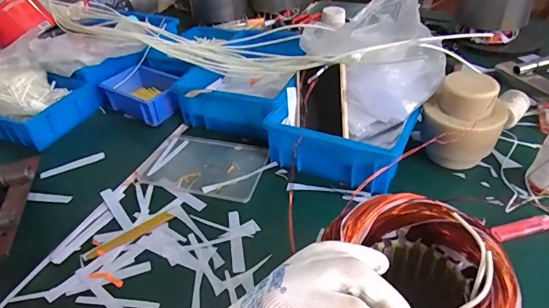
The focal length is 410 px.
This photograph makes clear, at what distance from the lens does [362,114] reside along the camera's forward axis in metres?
0.605

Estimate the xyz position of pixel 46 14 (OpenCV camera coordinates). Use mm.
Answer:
(-509, -311, 906)

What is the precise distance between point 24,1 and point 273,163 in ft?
2.172

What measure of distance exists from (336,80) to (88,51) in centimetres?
45.8

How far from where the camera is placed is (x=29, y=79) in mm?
723

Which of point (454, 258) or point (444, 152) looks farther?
point (444, 152)

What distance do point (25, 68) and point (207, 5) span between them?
0.503 metres

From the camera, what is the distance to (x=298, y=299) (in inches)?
8.92

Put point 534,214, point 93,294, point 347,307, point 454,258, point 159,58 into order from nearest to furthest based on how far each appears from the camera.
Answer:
point 347,307 → point 454,258 → point 93,294 → point 534,214 → point 159,58

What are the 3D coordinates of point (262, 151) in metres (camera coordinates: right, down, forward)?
(-0.020, -0.004, 0.668)

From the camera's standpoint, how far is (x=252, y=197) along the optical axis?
23.22 inches

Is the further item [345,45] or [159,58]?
[159,58]

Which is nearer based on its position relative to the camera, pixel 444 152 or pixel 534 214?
pixel 534 214

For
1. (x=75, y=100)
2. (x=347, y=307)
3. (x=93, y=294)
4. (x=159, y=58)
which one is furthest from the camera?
(x=159, y=58)

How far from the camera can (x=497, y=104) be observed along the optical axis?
0.578 m

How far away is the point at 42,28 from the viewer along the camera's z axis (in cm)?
88.2

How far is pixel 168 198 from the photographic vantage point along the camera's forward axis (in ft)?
1.949

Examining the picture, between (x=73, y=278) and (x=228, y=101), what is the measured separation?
0.340 m

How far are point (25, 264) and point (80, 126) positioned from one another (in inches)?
12.81

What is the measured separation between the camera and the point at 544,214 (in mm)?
527

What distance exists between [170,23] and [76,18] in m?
0.221

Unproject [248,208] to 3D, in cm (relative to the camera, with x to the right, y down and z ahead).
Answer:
(-3.6, 7.7, 57.4)

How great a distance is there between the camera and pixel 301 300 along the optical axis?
22.6cm
